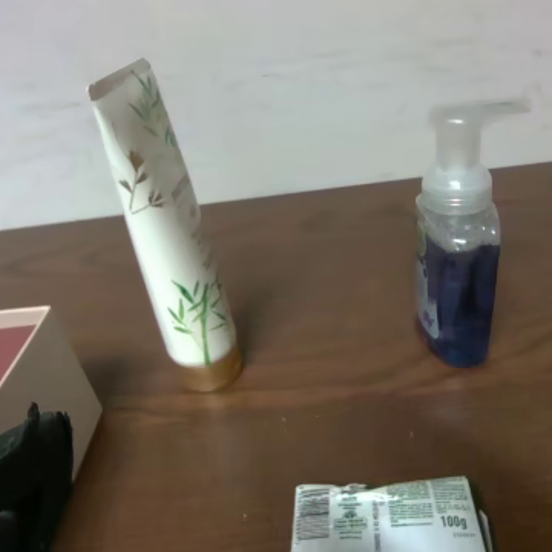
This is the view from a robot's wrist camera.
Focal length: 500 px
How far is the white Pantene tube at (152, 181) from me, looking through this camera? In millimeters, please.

269 millimeters

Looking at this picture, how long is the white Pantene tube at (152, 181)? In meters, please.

0.208 meters

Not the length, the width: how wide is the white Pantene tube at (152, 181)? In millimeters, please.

42 millimeters

